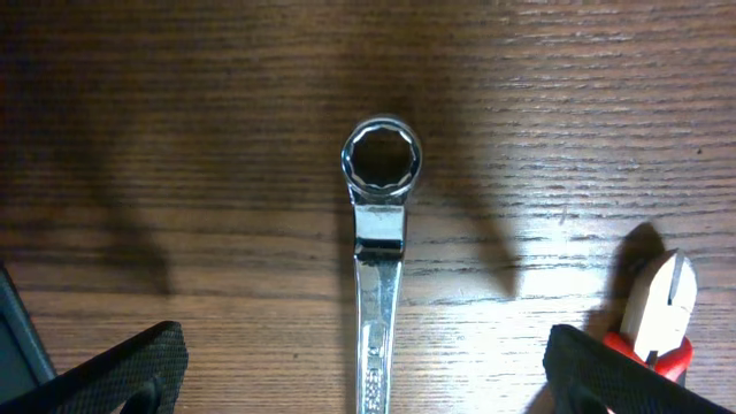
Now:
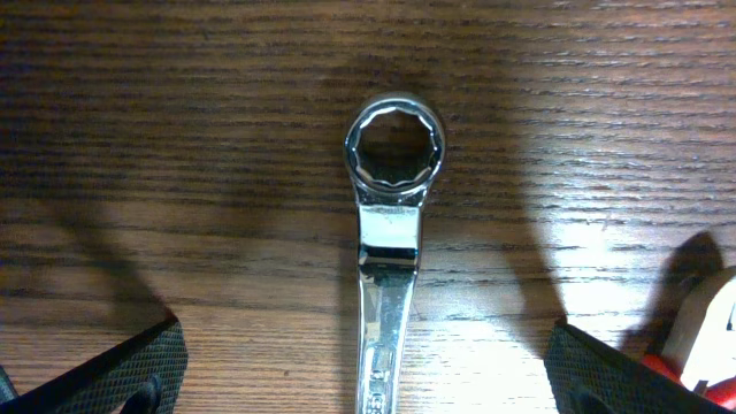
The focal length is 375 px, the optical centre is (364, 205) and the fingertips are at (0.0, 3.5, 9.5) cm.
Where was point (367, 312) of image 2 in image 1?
[363, 296]
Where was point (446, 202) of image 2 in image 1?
[427, 202]
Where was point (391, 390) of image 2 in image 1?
[386, 365]
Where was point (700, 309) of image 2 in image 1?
[645, 289]
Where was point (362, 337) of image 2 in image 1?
[359, 318]
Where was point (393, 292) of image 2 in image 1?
[384, 276]
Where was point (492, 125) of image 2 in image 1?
[462, 138]
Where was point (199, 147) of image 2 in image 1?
[223, 161]
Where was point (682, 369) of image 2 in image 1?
[634, 342]
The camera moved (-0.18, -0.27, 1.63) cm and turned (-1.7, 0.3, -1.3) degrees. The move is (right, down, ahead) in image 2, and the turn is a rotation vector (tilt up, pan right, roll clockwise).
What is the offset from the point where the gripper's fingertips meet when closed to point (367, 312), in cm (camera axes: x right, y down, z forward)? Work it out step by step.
In image 1: (363, 296)
Lens distortion: small
Corrected for the turn = (363, 296) rotated by (1.7, -0.3, 1.3) degrees = (359, 284)
Disparity in y = 284 - 312 = -28 px
Pixels from centre = 284 - 205 = 79 px
Depth = (focal length * move down - pixels from centre * move ahead) / disparity = (375 * (-0.27) - 79 * 1.63) / (-28) = (-101.25 - 128.77) / (-28) = -230.02 / (-28) = 8.2 cm
Right of the camera = (x - centre x) * depth / focal length = (367 - 364) * 8.2 / 375 = 0.1 cm
Down from the camera = (y - centre y) * depth / focal length = (312 - 205) * 8.2 / 375 = 2.3 cm
From the fingertips = (right, down, depth) - fingertips = (0.1, 2.3, 8.2) - (0.0, 3.5, 9.5) = (0.1, -1.2, -1.3) cm
Between the fingers? maybe
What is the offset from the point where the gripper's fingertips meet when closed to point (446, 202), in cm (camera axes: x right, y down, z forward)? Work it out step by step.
In image 1: (427, 202)
Lens distortion: small
Corrected for the turn = (427, 202) rotated by (1.7, -0.3, 1.3) degrees = (425, 192)
Disparity in x = 425 - 446 = -21 px
Pixels from centre = 425 - 364 = 61 px
Depth = (focal length * move right - pixels from centre * move ahead) / disparity = (375 * (-0.18) - 61 * 1.63) / (-21) = (-67.5 - 99.43) / (-21) = -166.93 / (-21) = 7.9 cm
Right of the camera = (x - centre x) * depth / focal length = (446 - 364) * 7.9 / 375 = 1.7 cm
Down from the camera = (y - centre y) * depth / focal length = (202 - 205) * 7.9 / 375 = -0.1 cm
From the fingertips = (right, down, depth) - fingertips = (1.7, -0.1, 7.9) - (0.0, 3.5, 9.5) = (1.7, -3.6, -1.6) cm
Between the fingers? no
